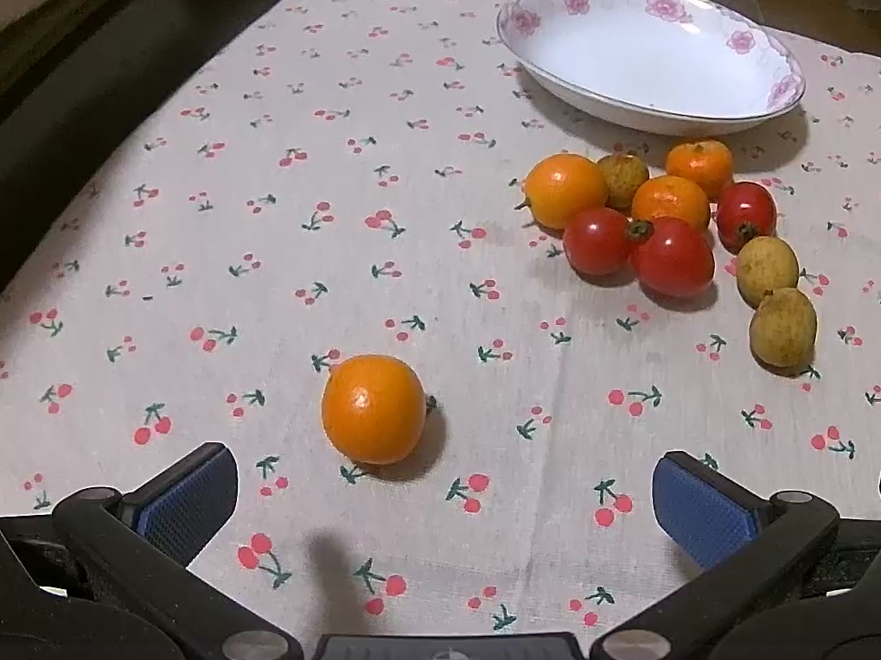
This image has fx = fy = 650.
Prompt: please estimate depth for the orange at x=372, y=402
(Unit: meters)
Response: About 0.189 meters.

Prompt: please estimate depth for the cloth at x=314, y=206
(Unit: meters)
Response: About 0.287 meters.

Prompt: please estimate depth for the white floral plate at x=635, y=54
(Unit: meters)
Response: About 0.380 meters.

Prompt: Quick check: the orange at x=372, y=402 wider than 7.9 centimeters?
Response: Nope

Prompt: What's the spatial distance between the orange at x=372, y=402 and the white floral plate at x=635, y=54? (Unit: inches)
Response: Looks like 12.0 inches.

